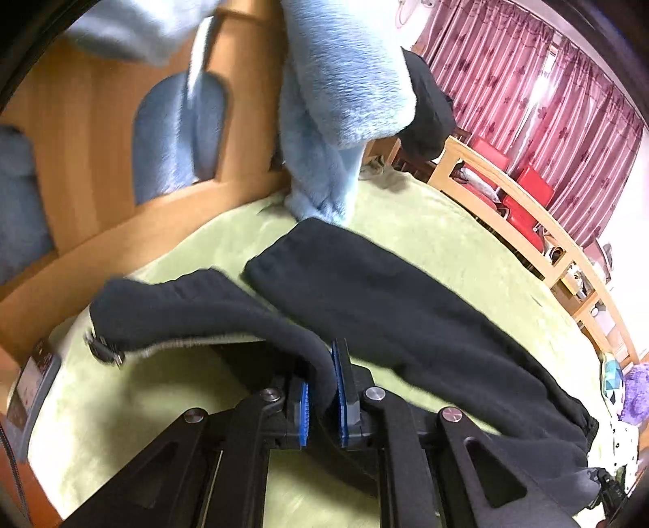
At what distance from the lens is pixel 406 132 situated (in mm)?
546

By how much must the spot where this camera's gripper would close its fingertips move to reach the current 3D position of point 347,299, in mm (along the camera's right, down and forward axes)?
(33, -14, 172)

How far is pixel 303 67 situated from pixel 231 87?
0.300ft

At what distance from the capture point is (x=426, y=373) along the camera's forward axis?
271mm

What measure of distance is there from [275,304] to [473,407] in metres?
0.287

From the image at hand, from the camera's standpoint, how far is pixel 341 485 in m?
0.167

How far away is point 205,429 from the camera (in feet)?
0.205

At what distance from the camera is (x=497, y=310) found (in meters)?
0.468

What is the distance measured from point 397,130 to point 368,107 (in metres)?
0.063

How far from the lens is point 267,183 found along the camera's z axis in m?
0.416

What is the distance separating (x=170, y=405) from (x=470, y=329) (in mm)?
407

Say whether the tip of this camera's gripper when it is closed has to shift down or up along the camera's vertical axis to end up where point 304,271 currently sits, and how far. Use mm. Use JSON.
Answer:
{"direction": "up", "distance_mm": 48}

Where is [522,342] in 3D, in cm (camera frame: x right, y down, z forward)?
(46.5, 13.7, 42.3)

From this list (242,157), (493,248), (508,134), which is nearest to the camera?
(242,157)

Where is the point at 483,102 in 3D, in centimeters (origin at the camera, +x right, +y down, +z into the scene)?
(134.5, -148.0, 132.1)

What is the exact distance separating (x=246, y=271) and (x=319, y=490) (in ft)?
0.795

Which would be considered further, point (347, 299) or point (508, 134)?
point (508, 134)

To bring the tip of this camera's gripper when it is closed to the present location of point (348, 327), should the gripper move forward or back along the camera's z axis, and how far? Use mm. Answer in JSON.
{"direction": "forward", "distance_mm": 143}

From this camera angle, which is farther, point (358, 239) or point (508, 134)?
point (508, 134)

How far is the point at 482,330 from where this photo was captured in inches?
13.63

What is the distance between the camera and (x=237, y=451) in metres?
0.053

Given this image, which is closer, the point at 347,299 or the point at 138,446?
the point at 138,446

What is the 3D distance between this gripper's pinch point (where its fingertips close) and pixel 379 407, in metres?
0.062

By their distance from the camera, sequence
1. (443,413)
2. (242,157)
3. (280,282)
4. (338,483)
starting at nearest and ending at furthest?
(443,413) < (338,483) < (280,282) < (242,157)

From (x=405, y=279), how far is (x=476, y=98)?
2.142m

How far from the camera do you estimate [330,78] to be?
0.218 m

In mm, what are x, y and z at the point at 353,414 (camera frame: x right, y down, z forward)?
(11, 43, 72)
